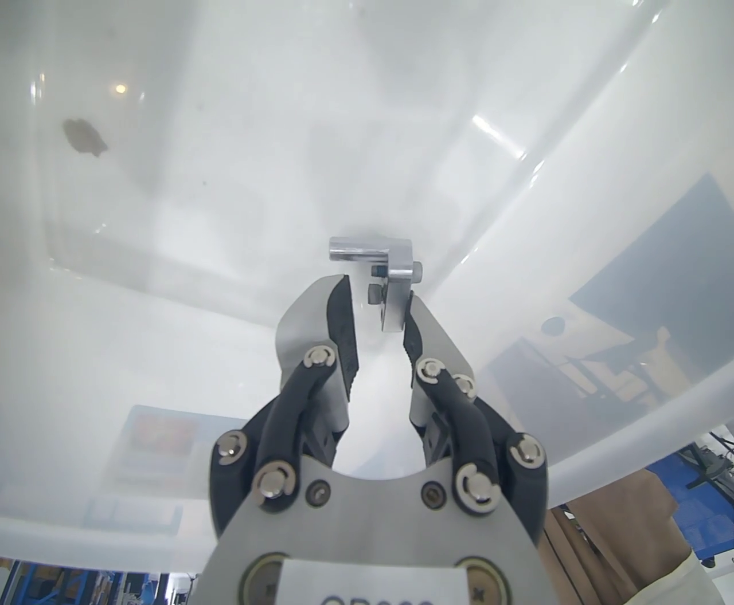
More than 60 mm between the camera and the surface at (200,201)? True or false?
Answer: true
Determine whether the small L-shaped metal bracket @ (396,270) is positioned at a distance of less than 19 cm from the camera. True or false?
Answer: true
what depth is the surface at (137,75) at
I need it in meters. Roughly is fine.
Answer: 0.08 m
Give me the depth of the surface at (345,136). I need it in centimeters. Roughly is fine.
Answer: 10 cm
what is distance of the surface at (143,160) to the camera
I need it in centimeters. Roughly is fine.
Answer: 9 cm
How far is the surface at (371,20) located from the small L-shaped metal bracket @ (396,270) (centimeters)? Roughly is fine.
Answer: 8 cm
